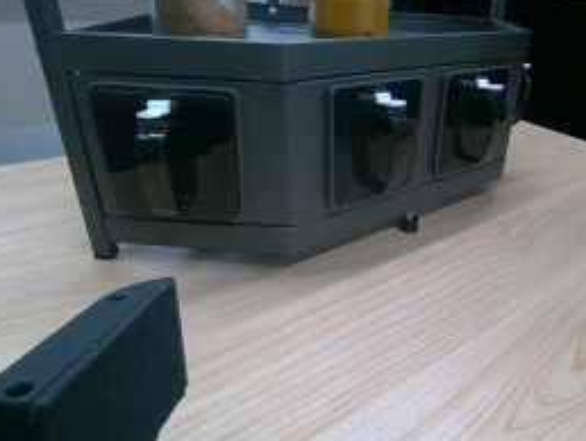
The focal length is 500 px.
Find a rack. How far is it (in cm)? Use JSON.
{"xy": [289, 137], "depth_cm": 33.2}
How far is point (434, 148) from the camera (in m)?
0.443
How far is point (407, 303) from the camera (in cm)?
37.5
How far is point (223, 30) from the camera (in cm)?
34.0
